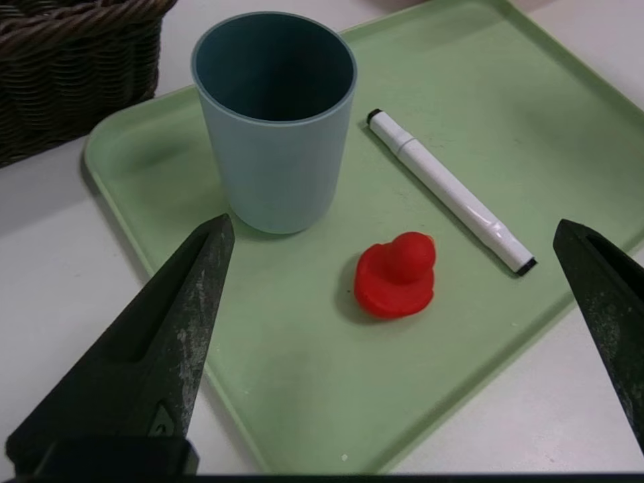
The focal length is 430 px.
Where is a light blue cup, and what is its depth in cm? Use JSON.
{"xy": [274, 64], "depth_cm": 22.1}
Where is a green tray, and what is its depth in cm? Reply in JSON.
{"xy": [340, 384], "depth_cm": 22.9}
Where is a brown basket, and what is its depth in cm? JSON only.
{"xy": [45, 62], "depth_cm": 20.6}
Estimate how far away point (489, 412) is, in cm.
23.4
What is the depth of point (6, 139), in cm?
24.4
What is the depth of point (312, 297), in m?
0.250
